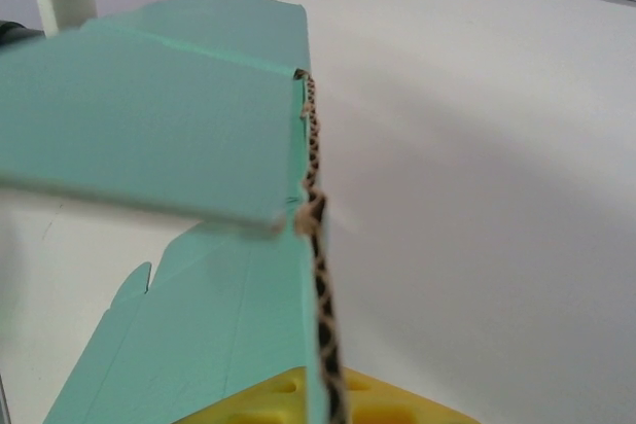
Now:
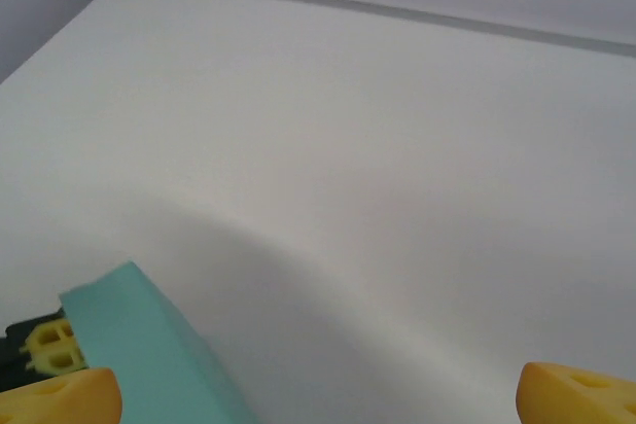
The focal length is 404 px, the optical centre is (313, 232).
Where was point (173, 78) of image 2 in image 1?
[373, 37]
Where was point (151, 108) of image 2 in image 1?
[350, 59]
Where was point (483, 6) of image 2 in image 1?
out of view
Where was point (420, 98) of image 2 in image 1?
[625, 82]
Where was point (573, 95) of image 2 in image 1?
out of view
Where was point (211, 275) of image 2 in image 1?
[387, 198]
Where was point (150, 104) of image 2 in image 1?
[350, 56]
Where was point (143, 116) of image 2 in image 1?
[342, 65]
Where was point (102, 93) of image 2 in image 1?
[308, 42]
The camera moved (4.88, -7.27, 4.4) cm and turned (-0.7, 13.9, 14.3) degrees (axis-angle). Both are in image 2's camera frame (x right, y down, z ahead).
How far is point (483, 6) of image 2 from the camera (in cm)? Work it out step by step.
Same point in image 1: out of view, so can't triangulate
Estimated depth ≈ 39.0 cm
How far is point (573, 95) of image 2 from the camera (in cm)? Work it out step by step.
Same point in image 1: out of view, so can't triangulate
Estimated depth ≈ 33.8 cm
